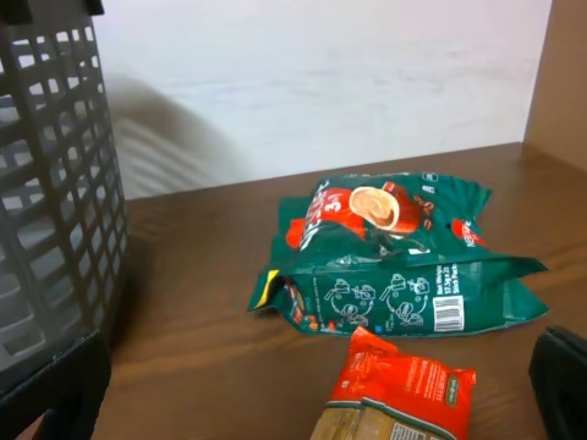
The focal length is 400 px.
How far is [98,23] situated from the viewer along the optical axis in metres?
0.497

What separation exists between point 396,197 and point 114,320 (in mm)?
285

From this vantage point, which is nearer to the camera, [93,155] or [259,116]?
[93,155]

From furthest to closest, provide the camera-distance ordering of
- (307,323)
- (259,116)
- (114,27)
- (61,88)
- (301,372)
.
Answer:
(259,116)
(114,27)
(307,323)
(301,372)
(61,88)

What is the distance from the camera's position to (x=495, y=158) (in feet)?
2.095

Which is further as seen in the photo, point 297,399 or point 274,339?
point 274,339

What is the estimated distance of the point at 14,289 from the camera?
0.766 ft

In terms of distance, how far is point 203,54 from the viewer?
0.536m

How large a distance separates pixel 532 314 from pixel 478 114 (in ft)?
1.464

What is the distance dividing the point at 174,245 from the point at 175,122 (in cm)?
19.2

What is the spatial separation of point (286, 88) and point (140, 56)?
19.8 cm

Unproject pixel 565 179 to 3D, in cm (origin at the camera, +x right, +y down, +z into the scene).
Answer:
(39.7, -6.0, 55.1)

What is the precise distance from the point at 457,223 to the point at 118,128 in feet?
1.512

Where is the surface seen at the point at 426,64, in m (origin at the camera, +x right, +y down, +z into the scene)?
(0.205, -0.240, 0.596)

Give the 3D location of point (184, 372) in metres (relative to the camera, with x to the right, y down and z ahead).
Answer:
(-0.085, 0.119, 0.315)

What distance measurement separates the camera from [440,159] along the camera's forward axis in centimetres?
65.1

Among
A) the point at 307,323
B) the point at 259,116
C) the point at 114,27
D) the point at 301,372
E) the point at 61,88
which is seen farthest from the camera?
the point at 259,116

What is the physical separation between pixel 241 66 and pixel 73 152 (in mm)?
328

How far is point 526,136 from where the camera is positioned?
2.241 ft

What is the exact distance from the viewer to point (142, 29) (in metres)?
0.510

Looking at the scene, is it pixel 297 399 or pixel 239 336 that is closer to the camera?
pixel 297 399

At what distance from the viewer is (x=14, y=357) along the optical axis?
0.254 metres

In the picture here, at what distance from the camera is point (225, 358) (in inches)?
12.72
